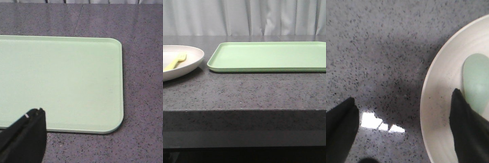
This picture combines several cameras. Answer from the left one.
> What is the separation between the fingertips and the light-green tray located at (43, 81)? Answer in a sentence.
The gap from the gripper tips to the light-green tray located at (43, 81) is around 31.6 centimetres.
